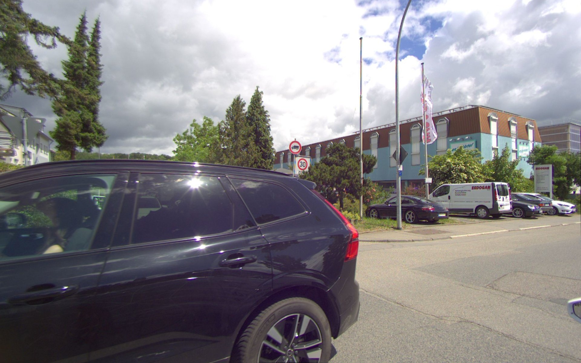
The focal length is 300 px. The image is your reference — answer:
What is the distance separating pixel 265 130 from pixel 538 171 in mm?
23747

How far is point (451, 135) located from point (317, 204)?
38787 mm

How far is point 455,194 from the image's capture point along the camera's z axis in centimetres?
1760

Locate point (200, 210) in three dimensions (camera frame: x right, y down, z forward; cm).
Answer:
(-68, 19, 218)

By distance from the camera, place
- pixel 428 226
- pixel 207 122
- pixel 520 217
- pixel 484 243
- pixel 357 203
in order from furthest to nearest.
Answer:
pixel 207 122 > pixel 520 217 > pixel 428 226 > pixel 484 243 > pixel 357 203

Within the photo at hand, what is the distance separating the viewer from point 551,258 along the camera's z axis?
21.9ft

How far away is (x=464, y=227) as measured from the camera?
485 inches

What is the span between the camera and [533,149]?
35.0 metres

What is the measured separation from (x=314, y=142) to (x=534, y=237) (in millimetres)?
52240

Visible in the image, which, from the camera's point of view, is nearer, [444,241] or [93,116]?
[444,241]

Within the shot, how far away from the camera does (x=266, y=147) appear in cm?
3088

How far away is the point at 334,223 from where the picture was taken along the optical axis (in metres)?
2.40

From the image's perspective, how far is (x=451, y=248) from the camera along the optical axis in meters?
7.95

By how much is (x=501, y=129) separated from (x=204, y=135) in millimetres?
37629

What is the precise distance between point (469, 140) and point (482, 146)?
155 cm

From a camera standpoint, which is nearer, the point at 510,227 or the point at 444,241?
the point at 444,241

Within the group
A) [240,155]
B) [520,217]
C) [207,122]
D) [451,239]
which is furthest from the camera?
[207,122]

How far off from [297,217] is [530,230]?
13138 millimetres

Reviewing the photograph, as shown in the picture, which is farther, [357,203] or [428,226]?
[428,226]

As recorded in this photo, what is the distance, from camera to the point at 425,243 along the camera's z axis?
29.2ft

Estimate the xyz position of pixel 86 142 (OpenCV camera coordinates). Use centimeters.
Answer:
(-1244, -238, 1801)

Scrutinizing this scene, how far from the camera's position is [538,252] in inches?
297

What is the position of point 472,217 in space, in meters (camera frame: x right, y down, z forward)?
(9.55, 1.75, 15.84)
